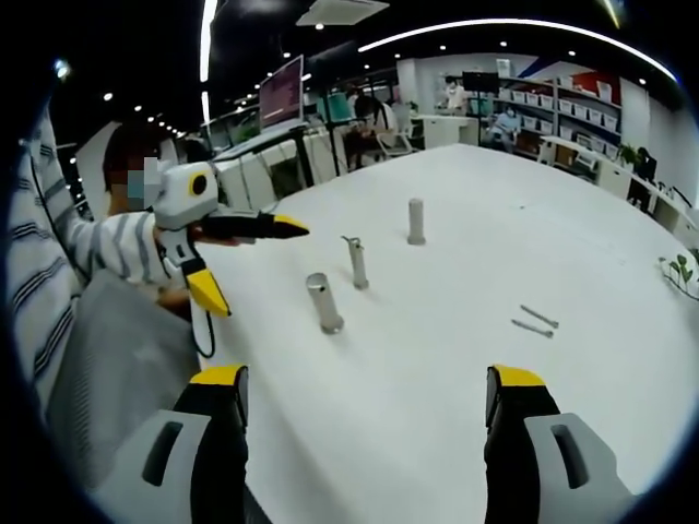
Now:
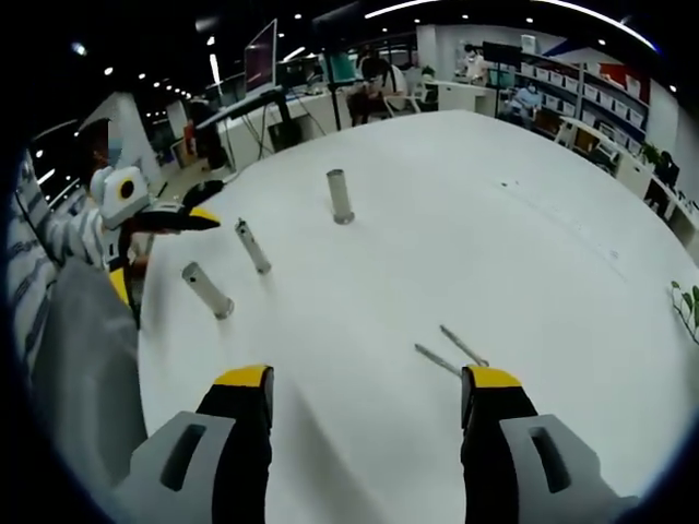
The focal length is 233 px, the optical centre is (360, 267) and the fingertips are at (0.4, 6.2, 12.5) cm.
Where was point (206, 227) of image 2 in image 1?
[291, 235]
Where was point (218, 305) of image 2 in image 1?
[333, 318]
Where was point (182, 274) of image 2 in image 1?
[305, 284]
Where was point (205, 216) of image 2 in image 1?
[292, 223]
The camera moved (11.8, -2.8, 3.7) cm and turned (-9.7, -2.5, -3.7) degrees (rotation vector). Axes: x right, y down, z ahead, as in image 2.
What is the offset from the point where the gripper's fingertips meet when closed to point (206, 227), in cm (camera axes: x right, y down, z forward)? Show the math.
Same point in image 1: (291, 235)
Lens distortion: too large to triangulate
Depth by eye ≈ 25.0 cm
Right of the camera ≈ -19.8 cm
Down from the camera ≈ -5.1 cm
From the fingertips = (right, down, depth) - fingertips = (-19.8, -5.1, 25.0) - (0.4, 6.2, 12.5) = (-20.2, -11.3, 12.5) cm
If I closed now, would that point be between the fingertips? no
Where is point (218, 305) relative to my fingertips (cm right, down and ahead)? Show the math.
Same point in image 1: (333, 318)
Lens distortion: too large to triangulate
Depth by eye ≈ 19.4 cm
Right of the camera ≈ -13.7 cm
Down from the camera ≈ 3.7 cm
From the fingertips = (right, down, depth) - fingertips = (-13.7, 3.7, 19.4) - (0.4, 6.2, 12.5) = (-14.1, -2.5, 6.9) cm
If I closed now, would that point be between the fingertips? no
